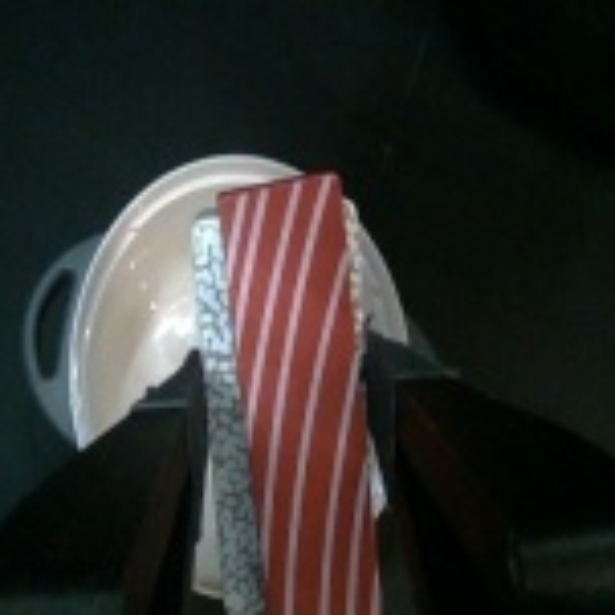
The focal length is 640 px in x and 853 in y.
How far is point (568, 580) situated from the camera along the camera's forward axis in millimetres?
75

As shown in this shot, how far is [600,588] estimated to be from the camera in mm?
75

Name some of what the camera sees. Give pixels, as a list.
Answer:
- round white dish (128, 299)
- sushi (303, 360)

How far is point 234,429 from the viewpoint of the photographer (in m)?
0.136

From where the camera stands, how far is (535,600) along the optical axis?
74 millimetres
